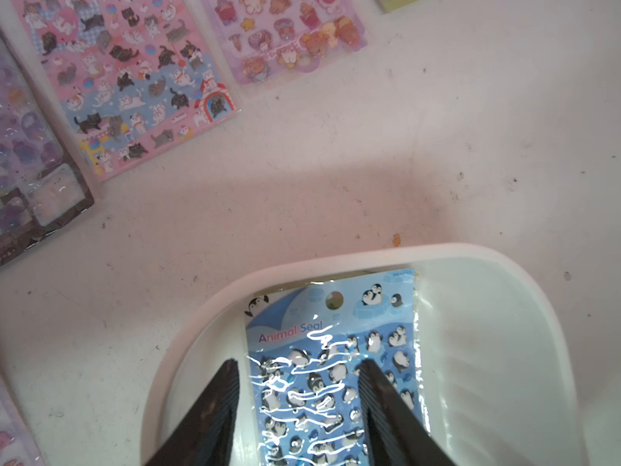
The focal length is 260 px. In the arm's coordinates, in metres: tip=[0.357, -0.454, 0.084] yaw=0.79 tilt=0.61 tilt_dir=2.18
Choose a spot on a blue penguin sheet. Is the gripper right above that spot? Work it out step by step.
Blue penguin sheet: at (323, 326)
Going straight down, the gripper lands at: (287, 344)
Error right in the picture ≈ 0.018 m
Error up in the picture ≈ 0.008 m
Picture right, in the arm's axes = (cos(yaw), sin(yaw)) = (cos(0.79), sin(0.79)) = (0.704, 0.710)
Picture up, in the arm's axes = (-sin(yaw), cos(yaw)) = (-0.710, 0.704)
Move = error right * picture right + error up * picture up = 0.018 * (0.704, 0.710) + 0.008 * (-0.710, 0.704) = (0.007, 0.018) m
Target = tip + move = (0.357, -0.454) + (0.007, 0.018) = (0.364, -0.436) m
Length of the move = sqrt(0.007^2 + 0.018^2) = 0.019 m
Lined up (within 0.02 m)? 0.019 < 0.02, so yes
